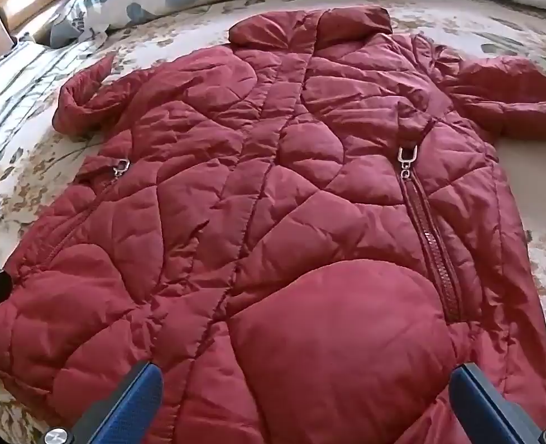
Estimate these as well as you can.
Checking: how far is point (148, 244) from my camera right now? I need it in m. about 0.285 meters
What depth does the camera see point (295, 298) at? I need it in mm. about 211 millimeters
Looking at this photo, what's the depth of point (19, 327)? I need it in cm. about 23.7 centimeters
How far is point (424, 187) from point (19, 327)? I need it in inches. about 14.7 inches
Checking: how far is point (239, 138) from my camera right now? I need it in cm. about 35.4 centimeters
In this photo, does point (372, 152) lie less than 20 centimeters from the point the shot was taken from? no
